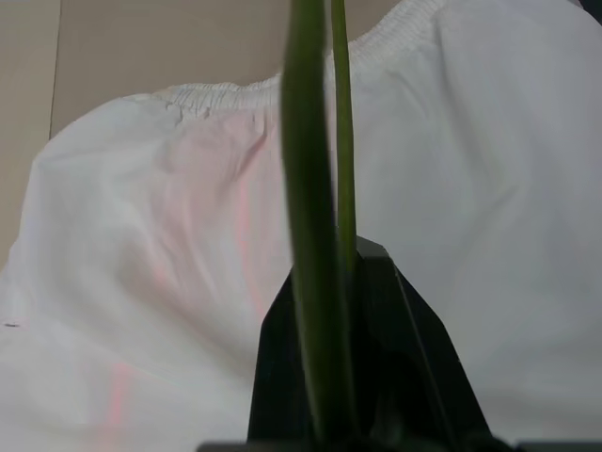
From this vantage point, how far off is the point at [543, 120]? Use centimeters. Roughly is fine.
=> It's 17 cm away.
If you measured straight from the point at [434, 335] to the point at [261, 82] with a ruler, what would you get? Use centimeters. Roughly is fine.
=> I'd say 20 cm.
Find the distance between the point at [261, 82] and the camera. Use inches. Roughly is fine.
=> The depth is 9 in.
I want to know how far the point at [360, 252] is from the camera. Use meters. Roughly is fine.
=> It's roughly 0.08 m from the lens.
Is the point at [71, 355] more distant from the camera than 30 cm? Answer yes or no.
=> No
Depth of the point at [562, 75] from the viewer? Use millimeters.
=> 164 mm from the camera.
